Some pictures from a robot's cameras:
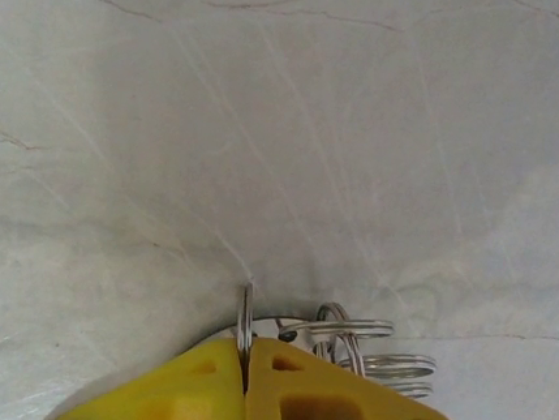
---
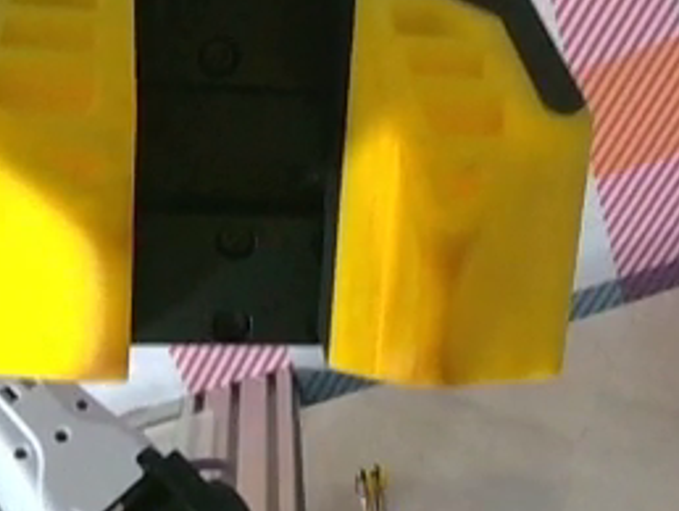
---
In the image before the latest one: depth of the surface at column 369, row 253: 109 millimeters
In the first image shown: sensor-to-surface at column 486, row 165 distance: 106 millimeters
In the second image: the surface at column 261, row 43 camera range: 163 millimeters
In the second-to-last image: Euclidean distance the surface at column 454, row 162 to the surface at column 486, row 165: 8 millimeters
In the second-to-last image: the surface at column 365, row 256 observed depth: 109 millimeters
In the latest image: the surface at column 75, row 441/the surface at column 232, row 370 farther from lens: The surface at column 232, row 370
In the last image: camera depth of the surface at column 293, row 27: 163 millimeters
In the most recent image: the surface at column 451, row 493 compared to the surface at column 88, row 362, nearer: The surface at column 88, row 362
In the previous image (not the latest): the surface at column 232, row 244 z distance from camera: 98 millimeters
